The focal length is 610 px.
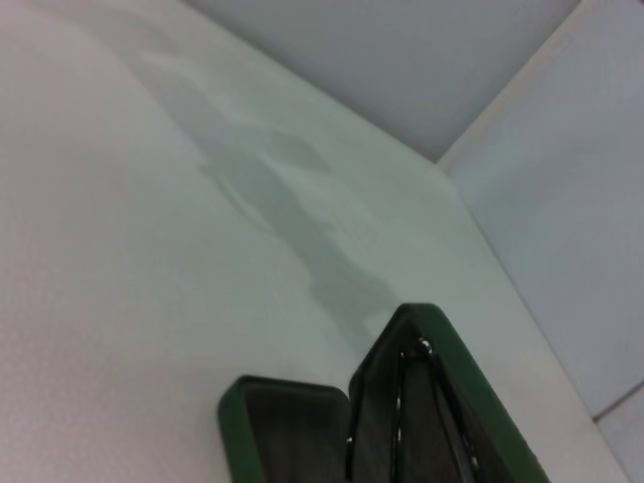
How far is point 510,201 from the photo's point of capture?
60.5 cm

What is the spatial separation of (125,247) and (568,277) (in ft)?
1.287

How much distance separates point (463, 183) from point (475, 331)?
0.281m

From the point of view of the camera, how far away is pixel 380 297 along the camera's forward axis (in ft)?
1.232

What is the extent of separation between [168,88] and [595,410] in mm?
378

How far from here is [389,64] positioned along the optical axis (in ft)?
1.978

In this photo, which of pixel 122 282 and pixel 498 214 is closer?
pixel 122 282

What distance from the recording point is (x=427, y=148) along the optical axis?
0.695m

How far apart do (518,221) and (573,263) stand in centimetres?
7.9

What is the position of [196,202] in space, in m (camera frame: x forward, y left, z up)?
(0.320, 0.069, 0.021)

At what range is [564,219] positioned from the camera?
1.791 ft

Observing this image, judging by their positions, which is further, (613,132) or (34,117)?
(613,132)

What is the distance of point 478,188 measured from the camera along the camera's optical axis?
649 mm

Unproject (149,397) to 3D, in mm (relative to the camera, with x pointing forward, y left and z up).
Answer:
(213, 62, -54)

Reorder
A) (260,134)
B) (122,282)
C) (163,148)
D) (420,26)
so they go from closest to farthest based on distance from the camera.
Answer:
(122,282) < (163,148) < (260,134) < (420,26)

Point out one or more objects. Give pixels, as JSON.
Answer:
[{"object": "black glasses", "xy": [423, 401]}, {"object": "green glasses case", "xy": [303, 423]}]

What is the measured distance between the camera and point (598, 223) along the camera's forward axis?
1.691 ft

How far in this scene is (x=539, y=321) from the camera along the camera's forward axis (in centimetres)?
52.2
